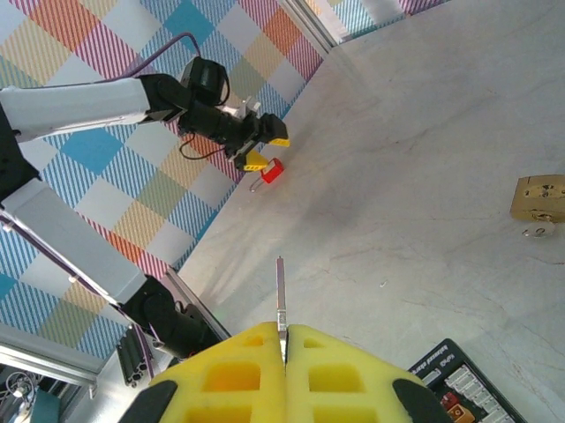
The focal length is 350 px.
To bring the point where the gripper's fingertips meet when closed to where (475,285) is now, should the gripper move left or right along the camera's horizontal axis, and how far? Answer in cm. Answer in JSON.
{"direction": "right", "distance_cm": 17.7}

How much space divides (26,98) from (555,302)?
1.901 ft

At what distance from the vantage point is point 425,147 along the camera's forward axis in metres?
0.459

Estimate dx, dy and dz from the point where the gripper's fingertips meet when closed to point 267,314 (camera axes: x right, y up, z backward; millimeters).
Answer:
(-17, -109, -399)

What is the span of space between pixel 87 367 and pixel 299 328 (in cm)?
86.5

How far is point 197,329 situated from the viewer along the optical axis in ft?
1.768

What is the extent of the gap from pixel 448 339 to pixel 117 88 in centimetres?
50.5

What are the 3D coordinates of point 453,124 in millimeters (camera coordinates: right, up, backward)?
(227, 114, -446)

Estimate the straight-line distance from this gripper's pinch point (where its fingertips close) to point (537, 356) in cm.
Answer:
25.7

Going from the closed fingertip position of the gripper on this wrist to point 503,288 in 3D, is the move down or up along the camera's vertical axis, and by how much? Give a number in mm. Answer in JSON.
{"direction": "down", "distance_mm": 30}

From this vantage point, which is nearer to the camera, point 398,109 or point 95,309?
point 398,109

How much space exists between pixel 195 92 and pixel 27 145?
364 mm

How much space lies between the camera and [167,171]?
0.806 meters

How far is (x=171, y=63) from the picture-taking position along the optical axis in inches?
30.57

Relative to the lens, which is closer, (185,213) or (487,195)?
(487,195)

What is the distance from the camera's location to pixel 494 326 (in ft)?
0.928

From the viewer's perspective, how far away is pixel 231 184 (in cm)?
89.0

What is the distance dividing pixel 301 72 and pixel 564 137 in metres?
0.720

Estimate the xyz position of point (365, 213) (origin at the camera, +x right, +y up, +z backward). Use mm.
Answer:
(117, -1, -469)

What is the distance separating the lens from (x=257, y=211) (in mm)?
690

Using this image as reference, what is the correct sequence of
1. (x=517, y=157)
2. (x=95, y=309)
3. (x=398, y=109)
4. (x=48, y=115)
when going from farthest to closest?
1. (x=95, y=309)
2. (x=398, y=109)
3. (x=48, y=115)
4. (x=517, y=157)

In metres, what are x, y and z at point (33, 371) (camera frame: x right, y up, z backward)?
(-0.500, -0.325, -0.702)

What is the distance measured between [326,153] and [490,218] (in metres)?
0.335

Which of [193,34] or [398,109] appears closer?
[398,109]

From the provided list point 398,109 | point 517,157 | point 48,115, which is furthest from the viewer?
point 398,109

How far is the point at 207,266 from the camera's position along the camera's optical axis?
70.4 cm

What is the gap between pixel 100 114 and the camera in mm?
472
